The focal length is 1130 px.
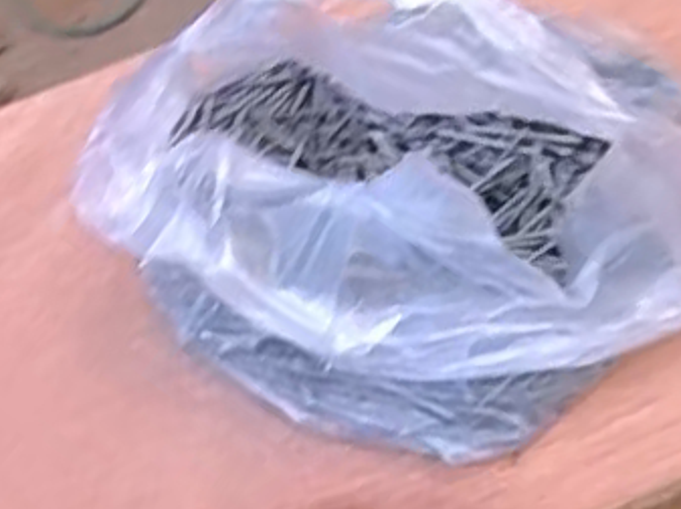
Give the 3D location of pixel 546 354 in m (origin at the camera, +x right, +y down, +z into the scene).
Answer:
(0.082, 0.039, 0.452)

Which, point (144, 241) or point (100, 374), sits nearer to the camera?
point (144, 241)

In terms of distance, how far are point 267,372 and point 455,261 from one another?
102 millimetres

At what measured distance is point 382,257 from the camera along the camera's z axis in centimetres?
45.5

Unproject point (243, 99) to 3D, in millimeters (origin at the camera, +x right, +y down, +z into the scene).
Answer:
(-48, -76, 551)

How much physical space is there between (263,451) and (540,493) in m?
0.119

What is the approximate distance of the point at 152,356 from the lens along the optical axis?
1.690ft

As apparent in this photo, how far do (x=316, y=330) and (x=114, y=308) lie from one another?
124mm

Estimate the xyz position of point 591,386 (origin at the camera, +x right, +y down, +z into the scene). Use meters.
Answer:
(0.108, 0.057, 0.492)

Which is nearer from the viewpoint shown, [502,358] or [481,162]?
[502,358]

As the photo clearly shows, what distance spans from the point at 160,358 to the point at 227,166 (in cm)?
10.4

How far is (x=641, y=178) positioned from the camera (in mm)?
411

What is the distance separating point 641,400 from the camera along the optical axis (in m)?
0.491

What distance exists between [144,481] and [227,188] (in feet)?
0.446

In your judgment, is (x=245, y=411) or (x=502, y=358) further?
(x=245, y=411)

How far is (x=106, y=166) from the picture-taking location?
0.477 meters

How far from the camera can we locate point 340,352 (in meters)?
0.448

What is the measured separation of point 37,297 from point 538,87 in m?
0.274

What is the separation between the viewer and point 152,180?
1.503ft

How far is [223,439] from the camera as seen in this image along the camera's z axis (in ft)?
1.633

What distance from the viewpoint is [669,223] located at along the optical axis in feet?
1.407
